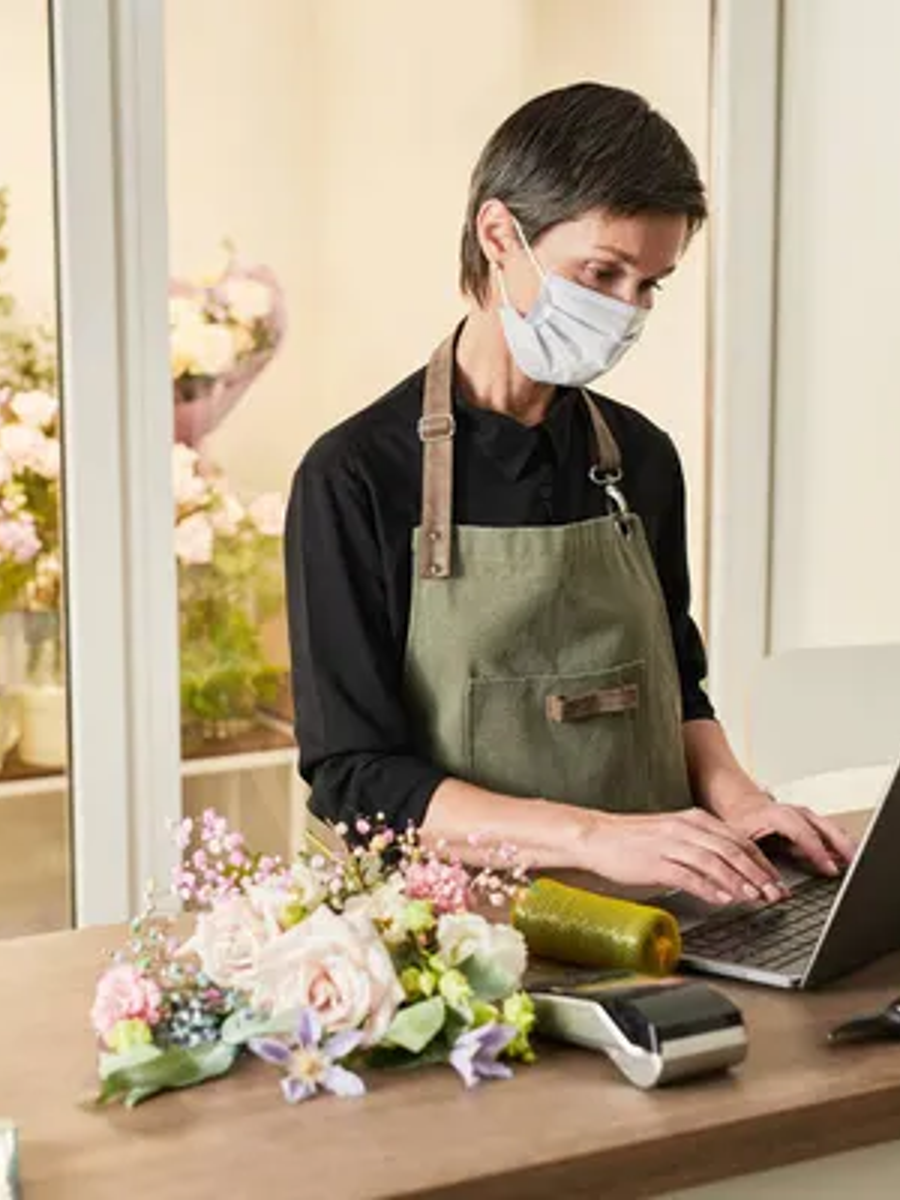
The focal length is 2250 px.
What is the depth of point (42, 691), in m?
3.594
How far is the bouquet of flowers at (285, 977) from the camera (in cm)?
152.2
